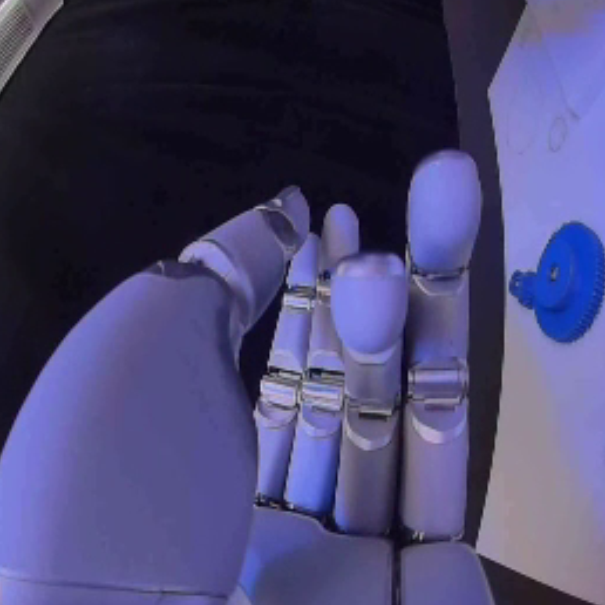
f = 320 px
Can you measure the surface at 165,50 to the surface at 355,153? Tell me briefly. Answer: ~69.7 cm
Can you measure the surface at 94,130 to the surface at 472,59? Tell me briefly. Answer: ~97.4 cm
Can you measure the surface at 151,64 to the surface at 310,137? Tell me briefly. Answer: ~59.5 cm
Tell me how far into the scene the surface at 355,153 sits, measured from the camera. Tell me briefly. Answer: Somewhere near 71.6 cm.
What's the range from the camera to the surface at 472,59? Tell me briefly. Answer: About 36.6 cm from the camera.
